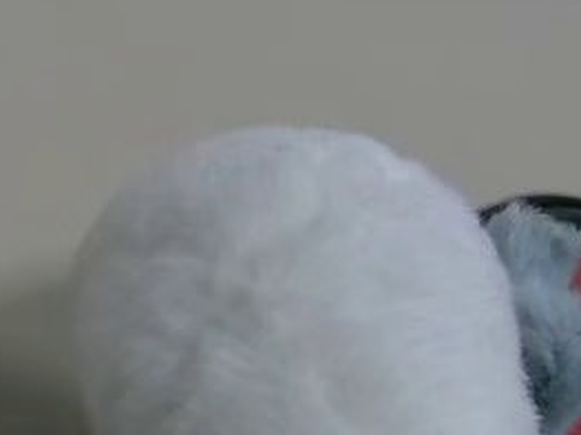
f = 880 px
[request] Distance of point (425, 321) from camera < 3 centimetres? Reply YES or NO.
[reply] NO
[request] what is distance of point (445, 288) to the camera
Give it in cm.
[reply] 7.3
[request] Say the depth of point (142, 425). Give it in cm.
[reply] 6.7
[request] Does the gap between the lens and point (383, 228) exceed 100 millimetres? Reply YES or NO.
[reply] NO
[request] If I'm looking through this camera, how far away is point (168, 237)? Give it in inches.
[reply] 2.8
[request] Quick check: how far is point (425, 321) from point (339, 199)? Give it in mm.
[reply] 12
